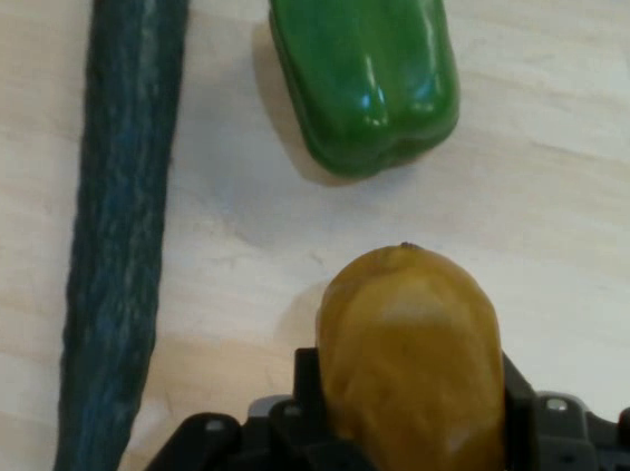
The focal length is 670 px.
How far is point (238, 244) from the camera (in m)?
0.30
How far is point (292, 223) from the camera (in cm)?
30.1
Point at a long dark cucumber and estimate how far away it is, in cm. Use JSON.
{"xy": [118, 280], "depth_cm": 27.4}
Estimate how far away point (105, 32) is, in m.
0.28
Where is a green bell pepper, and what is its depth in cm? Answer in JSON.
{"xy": [367, 79], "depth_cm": 24.4}
